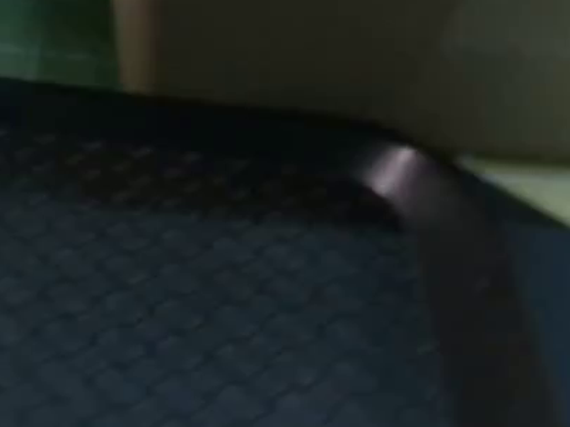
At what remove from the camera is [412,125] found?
418 mm

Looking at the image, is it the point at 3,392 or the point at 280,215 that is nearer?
the point at 3,392

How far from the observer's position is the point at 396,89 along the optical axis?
405 mm

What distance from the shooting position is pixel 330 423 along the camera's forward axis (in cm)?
32.6

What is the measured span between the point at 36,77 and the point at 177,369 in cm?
14.2

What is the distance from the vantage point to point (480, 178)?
1.252 ft

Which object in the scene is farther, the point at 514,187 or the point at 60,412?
the point at 514,187

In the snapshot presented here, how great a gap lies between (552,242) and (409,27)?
0.075m

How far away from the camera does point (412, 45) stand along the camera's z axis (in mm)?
388

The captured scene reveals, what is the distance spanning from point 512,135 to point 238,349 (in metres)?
0.135

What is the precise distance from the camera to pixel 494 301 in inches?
13.53

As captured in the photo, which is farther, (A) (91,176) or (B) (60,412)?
(A) (91,176)

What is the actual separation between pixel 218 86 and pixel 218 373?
0.107 meters

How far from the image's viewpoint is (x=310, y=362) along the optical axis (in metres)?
0.342

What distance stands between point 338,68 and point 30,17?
12.7cm

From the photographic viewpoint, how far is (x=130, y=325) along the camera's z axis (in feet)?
1.112

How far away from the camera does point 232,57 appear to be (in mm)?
390

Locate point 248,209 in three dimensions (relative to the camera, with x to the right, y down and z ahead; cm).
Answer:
(-1.1, -0.1, 38.7)

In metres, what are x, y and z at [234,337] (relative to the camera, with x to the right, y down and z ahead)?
(-0.014, 0.033, 0.344)

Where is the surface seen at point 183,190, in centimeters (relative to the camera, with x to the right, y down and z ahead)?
(-3.1, -0.7, 38.9)

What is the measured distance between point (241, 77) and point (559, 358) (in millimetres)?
134
